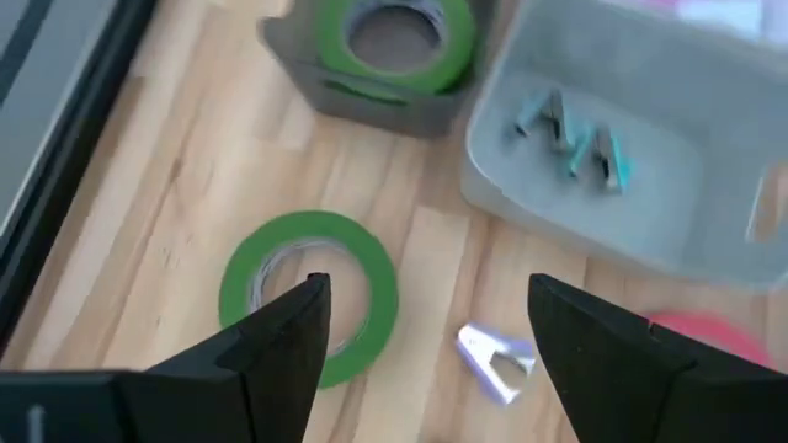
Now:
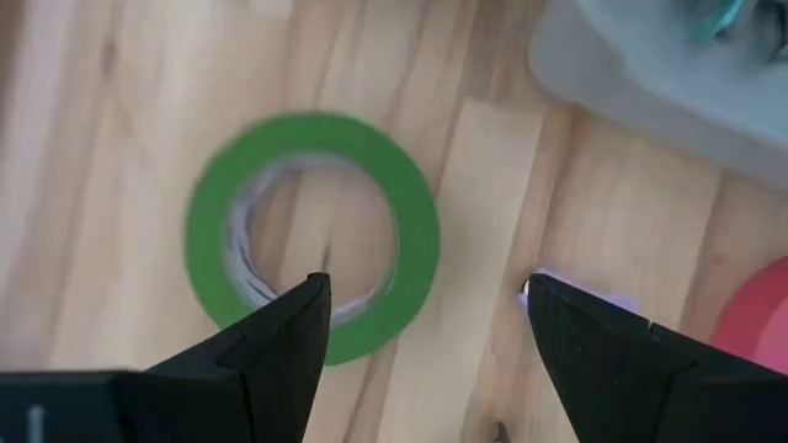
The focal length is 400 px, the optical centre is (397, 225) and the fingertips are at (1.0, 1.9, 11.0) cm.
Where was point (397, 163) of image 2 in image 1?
[371, 245]
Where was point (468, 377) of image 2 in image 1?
[419, 406]
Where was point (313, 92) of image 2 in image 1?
[316, 198]
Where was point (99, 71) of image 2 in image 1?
[167, 180]
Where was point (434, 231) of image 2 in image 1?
[395, 294]
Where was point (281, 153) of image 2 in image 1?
[291, 237]
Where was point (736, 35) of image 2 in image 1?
[582, 175]
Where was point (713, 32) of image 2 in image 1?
[567, 174]
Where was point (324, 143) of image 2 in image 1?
[323, 231]
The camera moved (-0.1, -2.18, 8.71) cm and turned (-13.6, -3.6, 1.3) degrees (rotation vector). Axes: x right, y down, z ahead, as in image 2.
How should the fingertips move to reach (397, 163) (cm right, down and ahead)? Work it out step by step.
In image 1: (371, 245)
Lens distortion: small, but the shift is too small to rely on once the turn is undone
Estimated depth ≈ 17.4 cm
Right of the camera = (x - centre x) × depth / focal length = (397 - 397) × 17.4 / 400 = 0.0 cm
Down from the camera = (y - centre y) × depth / focal length = (163 - 225) × 17.4 / 400 = -2.7 cm
From the fingertips = (right, down, depth) - fingertips = (0.0, -2.7, 17.4) - (1.0, 1.9, 11.0) = (-1.0, -4.6, 6.4) cm
Would the fingertips close on that exact spot? no
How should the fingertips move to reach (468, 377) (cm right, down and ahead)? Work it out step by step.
In image 1: (419, 406)
Lens distortion: small
Without the rotation = (419, 406) rotated by (13.6, 3.6, -1.3) degrees = (445, 301)
Disparity in y = 301 - 377 = -76 px
Pixels from centre = 301 - 225 = 76 px
Depth = (focal length × move down - pixels from centre × move ahead) / disparity = (400 × (-2.18) - 76 × 8.71) / (-76) = (-872 - 661.96) / (-76) = -1533.96 / (-76) = 20.2 cm
Right of the camera = (x - centre x) × depth / focal length = (468 - 397) × 20.2 / 400 = 3.6 cm
Down from the camera = (y - centre y) × depth / focal length = (377 - 225) × 20.2 / 400 = 7.7 cm
From the fingertips = (right, down, depth) - fingertips = (3.6, 7.7, 20.2) - (1.0, 1.9, 11.0) = (2.6, 5.8, 9.2) cm
Would the fingertips close on that exact spot? no
